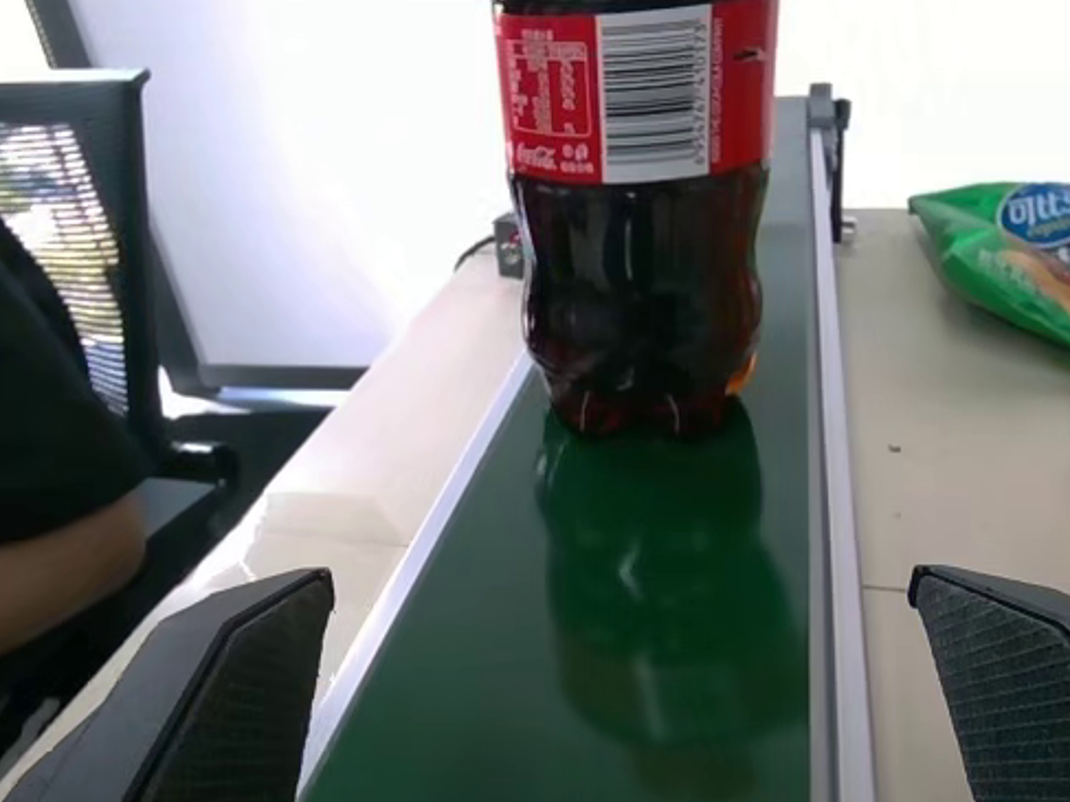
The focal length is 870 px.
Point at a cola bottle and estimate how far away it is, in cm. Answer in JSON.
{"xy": [638, 196], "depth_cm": 18.9}
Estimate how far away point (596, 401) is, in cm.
21.8
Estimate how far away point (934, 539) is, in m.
0.290
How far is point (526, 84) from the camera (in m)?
0.186
